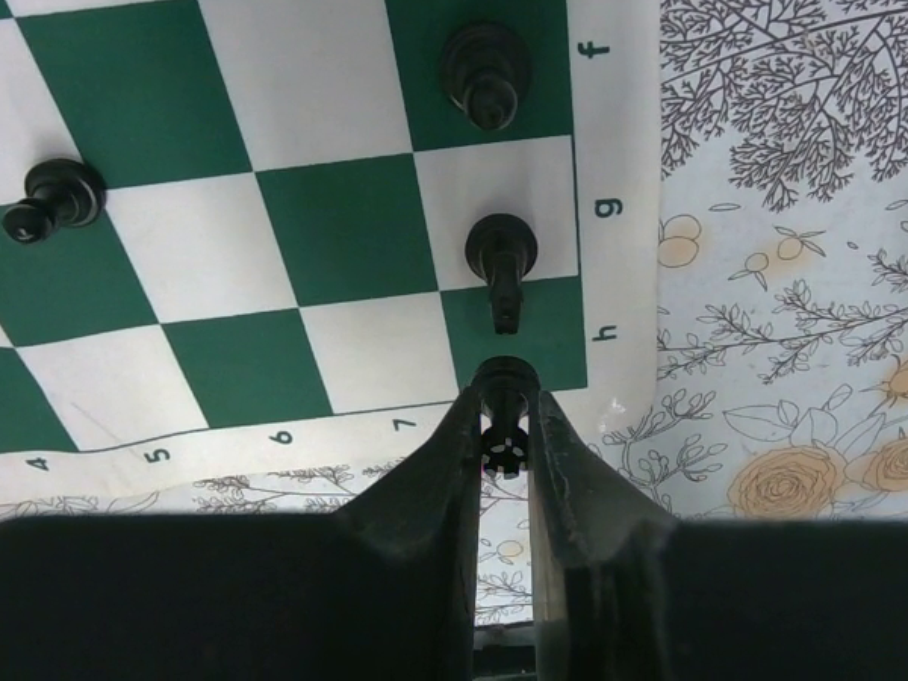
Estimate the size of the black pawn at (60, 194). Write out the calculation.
Real size ≈ 2.1 cm
Opposite edges: (3, 215), (102, 180)
Size in pixels = sqrt((102 - 3)^2 + (215 - 180)^2) = 105 px
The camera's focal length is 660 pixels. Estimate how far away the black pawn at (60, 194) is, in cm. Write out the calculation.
Distance from the camera = focal length * real size / size in pixels = 660 * 2.1 / 105 = 13.2 cm
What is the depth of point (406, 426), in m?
0.194
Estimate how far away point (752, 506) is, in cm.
22.6
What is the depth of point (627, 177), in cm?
15.6
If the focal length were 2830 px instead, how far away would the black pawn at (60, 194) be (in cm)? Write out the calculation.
Distance from the camera = focal length * real size / size in pixels = 2830 * 2.1 / 105 = 56.6 cm
